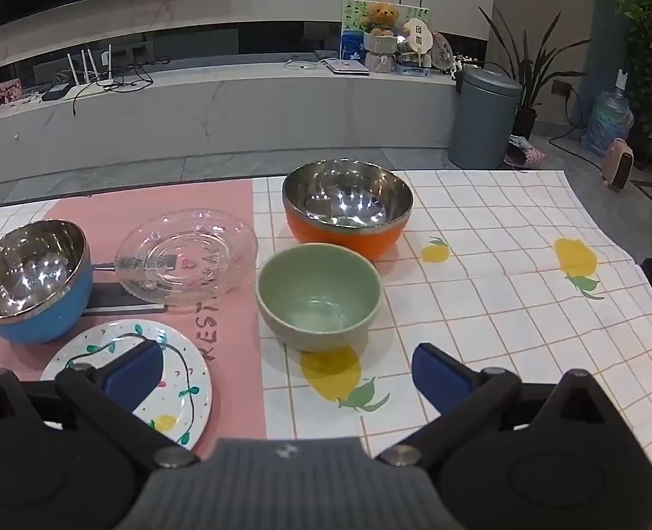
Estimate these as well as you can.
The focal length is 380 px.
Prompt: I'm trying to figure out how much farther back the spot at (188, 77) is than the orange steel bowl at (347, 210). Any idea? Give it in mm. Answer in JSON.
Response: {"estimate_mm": 900}

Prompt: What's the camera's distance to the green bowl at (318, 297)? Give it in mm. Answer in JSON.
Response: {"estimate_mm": 342}

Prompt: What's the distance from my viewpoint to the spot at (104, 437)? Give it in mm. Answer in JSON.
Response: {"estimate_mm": 59}

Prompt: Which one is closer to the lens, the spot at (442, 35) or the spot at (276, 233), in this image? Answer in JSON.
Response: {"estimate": "spot at (276, 233)"}

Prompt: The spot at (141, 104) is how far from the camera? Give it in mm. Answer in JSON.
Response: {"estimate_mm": 1247}

